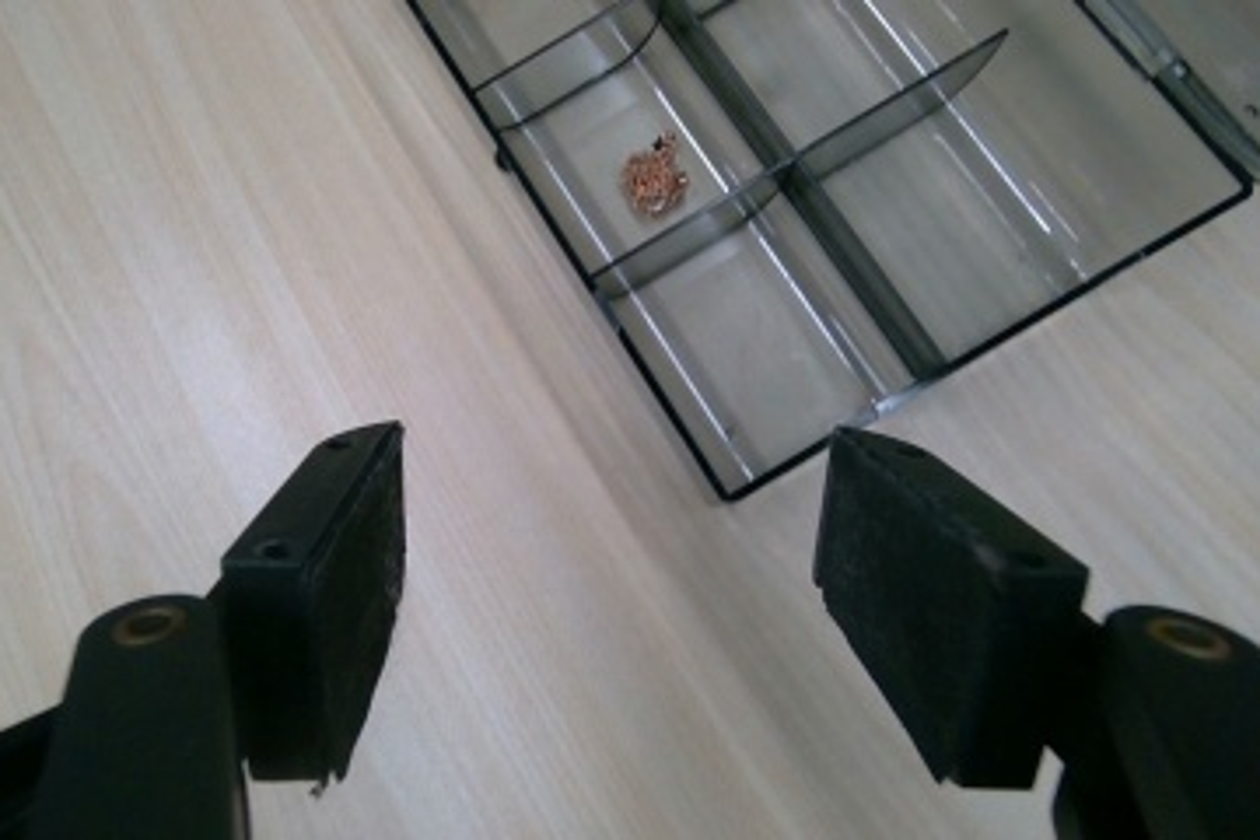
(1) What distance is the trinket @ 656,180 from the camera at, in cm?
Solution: 20.9
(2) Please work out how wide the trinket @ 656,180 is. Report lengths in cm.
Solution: 1.6
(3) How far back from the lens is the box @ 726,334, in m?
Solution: 0.201
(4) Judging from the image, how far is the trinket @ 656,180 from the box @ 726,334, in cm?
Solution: 4.7
